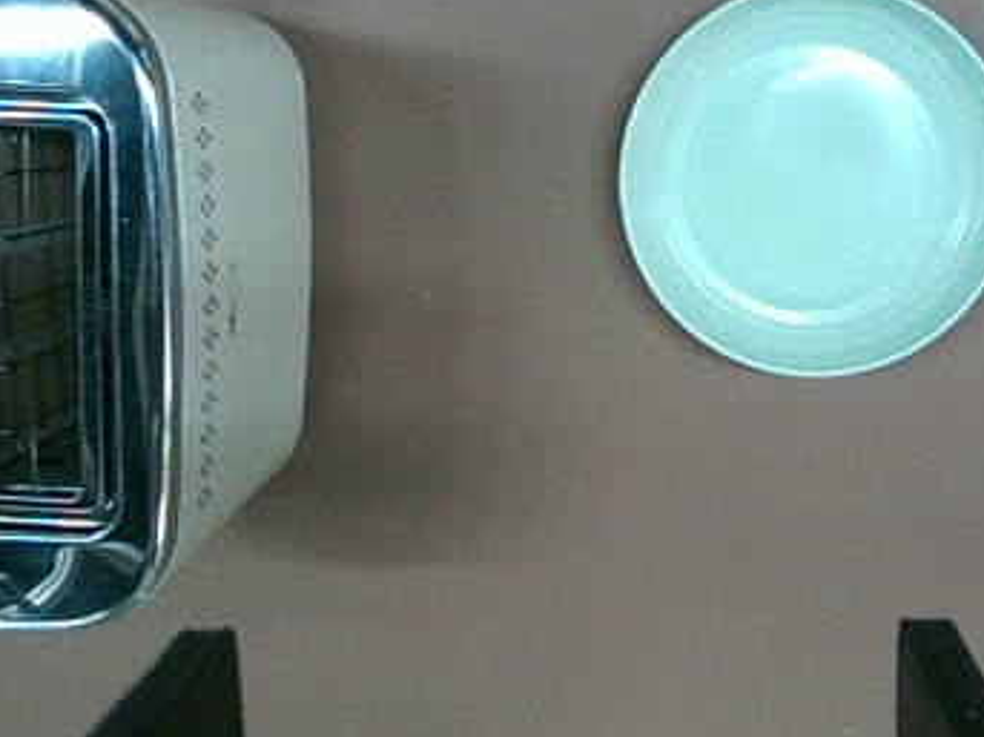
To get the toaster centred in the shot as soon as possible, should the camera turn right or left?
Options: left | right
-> left
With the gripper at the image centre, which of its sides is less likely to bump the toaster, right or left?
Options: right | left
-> right
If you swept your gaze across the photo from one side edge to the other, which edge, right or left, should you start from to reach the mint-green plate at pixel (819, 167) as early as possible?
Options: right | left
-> right
